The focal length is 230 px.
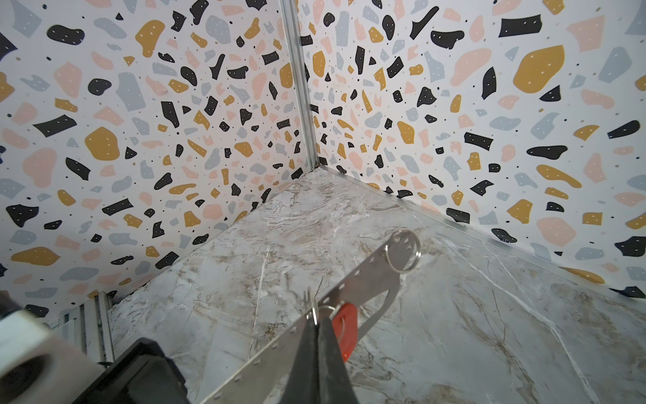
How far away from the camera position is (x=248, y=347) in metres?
0.427

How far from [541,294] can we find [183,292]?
2.460 feet

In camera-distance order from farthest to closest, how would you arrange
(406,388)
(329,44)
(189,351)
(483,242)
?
(329,44), (483,242), (189,351), (406,388)

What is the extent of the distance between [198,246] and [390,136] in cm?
65.7

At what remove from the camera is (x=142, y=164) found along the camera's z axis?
0.552 metres

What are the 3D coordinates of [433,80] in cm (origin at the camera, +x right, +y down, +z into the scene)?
(24.8, -24.1, 48.7)

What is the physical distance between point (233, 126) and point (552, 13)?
0.689 m

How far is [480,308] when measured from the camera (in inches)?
16.57

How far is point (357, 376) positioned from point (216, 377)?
0.805 feet

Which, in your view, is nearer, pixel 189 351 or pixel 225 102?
pixel 189 351

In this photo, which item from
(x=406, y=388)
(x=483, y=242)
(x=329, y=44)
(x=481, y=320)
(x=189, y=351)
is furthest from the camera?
(x=329, y=44)

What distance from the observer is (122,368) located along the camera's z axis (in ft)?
0.485

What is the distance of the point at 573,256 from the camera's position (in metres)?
0.454

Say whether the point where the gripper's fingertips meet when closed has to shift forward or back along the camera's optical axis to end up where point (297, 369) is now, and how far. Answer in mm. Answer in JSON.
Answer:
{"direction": "back", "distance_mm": 27}

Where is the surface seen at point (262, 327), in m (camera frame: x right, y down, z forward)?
(-0.111, 0.237, 0.452)

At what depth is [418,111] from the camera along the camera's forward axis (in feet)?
1.775

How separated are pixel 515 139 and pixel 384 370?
0.465 m

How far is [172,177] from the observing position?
0.607 m

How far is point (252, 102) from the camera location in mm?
685

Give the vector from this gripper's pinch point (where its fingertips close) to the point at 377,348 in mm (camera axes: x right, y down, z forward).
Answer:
(104, 194, 301)

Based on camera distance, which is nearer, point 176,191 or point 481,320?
point 481,320

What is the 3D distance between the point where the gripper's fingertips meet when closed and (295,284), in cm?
44.1

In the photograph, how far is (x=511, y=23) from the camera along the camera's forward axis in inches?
14.45

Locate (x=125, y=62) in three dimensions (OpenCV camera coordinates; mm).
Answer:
(-406, -271, 476)

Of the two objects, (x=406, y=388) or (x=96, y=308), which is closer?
(x=406, y=388)

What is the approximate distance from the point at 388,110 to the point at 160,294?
713 mm

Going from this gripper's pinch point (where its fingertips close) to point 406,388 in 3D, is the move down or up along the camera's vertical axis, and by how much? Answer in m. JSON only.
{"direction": "down", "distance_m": 0.223}
